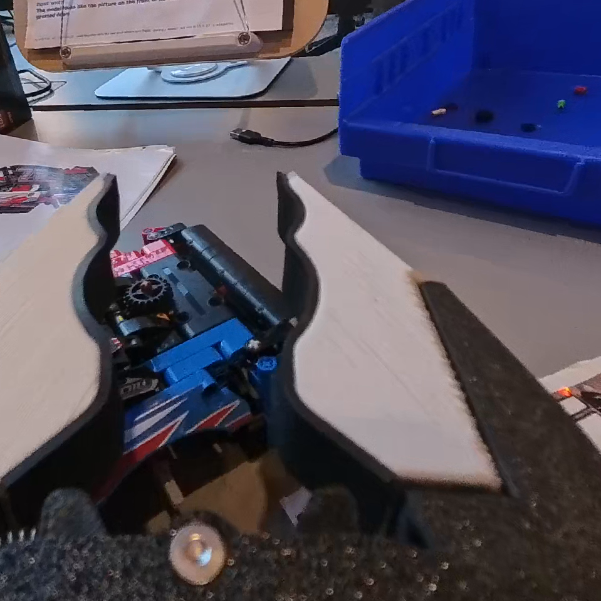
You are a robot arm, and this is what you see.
the car model at (187, 331)–the bench at (513, 279) distance: 184 millimetres.
the bench at (513, 279) camera distance: 297 millimetres.
spatial distance the spot at pixel (315, 286) to the spot at pixel (570, 83): 506 millimetres.
farther item, the spot at pixel (383, 20) vs the car model at (187, 331): The spot at pixel (383, 20).
the spot at pixel (35, 158) distance from lens: 425 millimetres.
proximity winner the spot at pixel (311, 598) vs the spot at pixel (575, 346): The spot at pixel (311, 598).
